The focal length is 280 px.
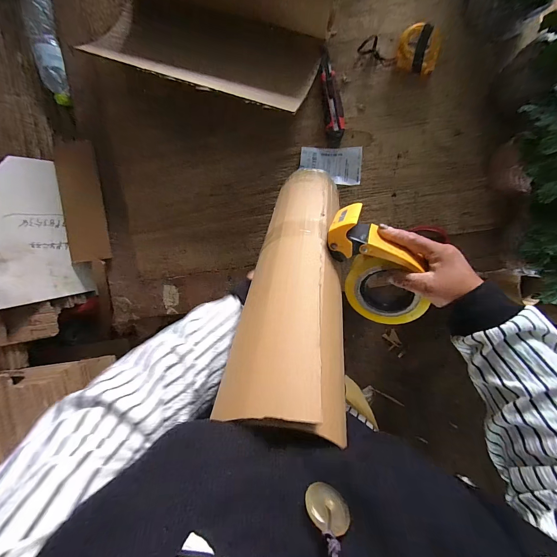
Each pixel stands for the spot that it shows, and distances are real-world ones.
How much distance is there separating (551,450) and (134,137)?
0.829 meters

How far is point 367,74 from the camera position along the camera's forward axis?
552mm

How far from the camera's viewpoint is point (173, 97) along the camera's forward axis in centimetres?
58.1

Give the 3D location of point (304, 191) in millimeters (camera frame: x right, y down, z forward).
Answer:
(42, -142, 452)

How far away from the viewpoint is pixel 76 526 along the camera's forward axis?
0.149 m

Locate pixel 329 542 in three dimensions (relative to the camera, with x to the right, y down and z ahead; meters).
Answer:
(0.028, 0.145, 0.152)

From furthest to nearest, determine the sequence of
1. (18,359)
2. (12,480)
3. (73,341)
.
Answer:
(73,341)
(18,359)
(12,480)

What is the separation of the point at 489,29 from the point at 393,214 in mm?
339

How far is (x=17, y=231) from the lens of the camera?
594mm

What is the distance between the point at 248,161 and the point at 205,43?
1.034ft

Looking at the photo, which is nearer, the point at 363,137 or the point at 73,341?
the point at 363,137

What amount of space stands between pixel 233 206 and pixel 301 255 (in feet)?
1.119

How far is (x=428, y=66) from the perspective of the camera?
51.3 cm

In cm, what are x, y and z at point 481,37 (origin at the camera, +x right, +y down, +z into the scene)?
(36.3, -43.0, 49.5)

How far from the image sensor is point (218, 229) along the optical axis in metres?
0.631

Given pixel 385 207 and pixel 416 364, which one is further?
pixel 416 364

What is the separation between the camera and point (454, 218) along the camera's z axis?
57.4 cm

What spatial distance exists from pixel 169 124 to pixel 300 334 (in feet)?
1.899

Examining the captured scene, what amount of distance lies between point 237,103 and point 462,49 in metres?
0.439

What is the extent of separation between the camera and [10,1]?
562 mm

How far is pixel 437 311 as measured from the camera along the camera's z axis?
1072 mm

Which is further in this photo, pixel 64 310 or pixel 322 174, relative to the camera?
pixel 64 310

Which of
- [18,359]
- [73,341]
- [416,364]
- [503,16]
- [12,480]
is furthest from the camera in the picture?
[416,364]
